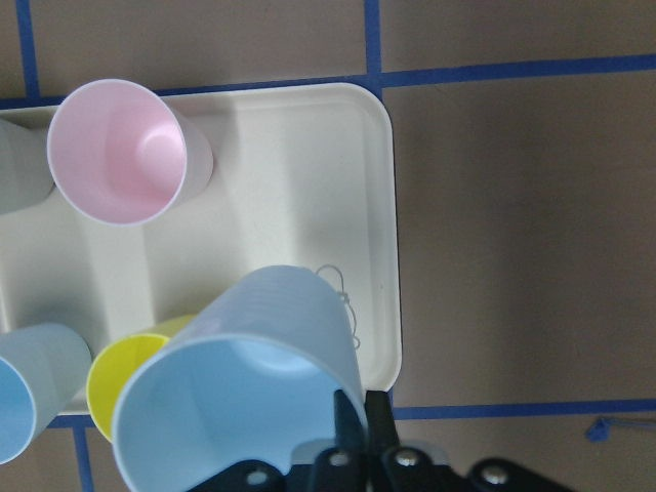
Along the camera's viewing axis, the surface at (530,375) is 34.4 cm out.
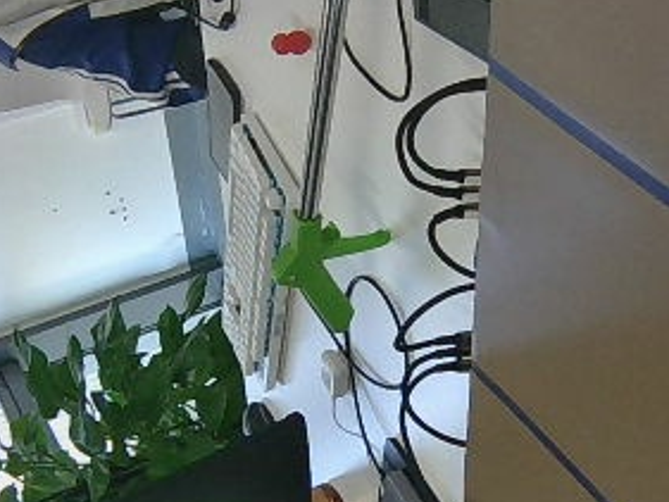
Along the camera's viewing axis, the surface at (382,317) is 110.4 cm out.
